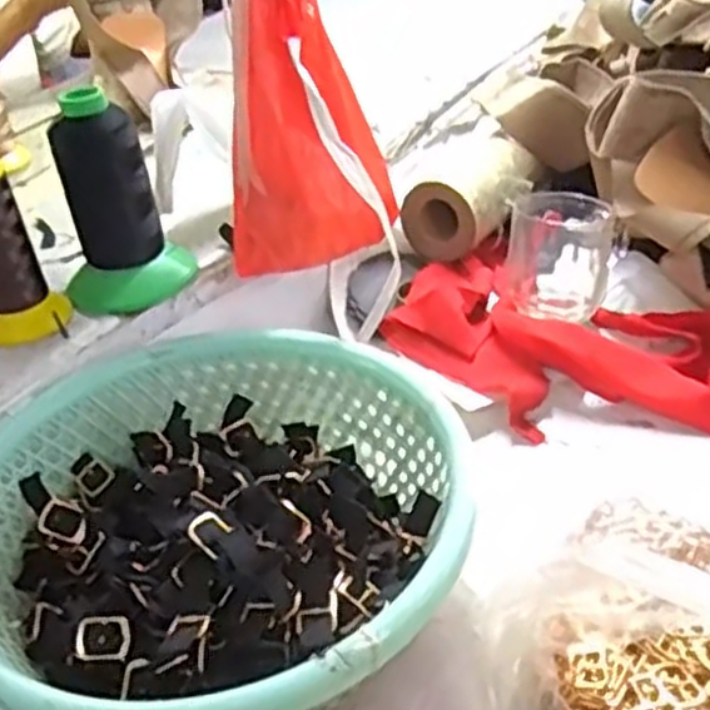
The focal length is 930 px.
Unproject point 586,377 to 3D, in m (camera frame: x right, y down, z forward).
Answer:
(0.156, 0.015, 0.621)

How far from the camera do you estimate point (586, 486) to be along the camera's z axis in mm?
561

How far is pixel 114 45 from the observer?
36.27 inches

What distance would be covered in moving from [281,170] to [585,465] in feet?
0.874

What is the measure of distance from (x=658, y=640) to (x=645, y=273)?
34.5 centimetres

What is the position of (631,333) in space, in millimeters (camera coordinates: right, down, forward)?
(199, -15, 663)

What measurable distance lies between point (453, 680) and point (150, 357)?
0.860 ft

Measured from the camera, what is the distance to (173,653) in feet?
1.352

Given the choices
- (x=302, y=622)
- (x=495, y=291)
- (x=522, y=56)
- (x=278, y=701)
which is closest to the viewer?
(x=278, y=701)

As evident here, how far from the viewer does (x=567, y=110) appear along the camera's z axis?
30.84 inches

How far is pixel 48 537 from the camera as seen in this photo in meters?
0.504

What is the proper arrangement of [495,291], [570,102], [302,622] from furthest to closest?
[570,102] > [495,291] > [302,622]

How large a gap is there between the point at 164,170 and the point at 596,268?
0.318 metres

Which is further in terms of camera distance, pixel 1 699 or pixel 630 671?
pixel 630 671

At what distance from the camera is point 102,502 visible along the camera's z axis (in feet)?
1.735

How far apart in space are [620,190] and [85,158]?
1.230ft

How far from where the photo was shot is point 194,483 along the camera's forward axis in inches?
19.38

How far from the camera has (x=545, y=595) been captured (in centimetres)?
43.2

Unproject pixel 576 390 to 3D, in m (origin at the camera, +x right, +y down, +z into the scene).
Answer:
(0.153, 0.024, 0.639)

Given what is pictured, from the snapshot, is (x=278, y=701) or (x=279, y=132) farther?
(x=279, y=132)

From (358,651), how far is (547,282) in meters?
0.401

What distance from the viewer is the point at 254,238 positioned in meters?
0.611

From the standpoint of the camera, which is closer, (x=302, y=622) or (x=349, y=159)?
(x=302, y=622)
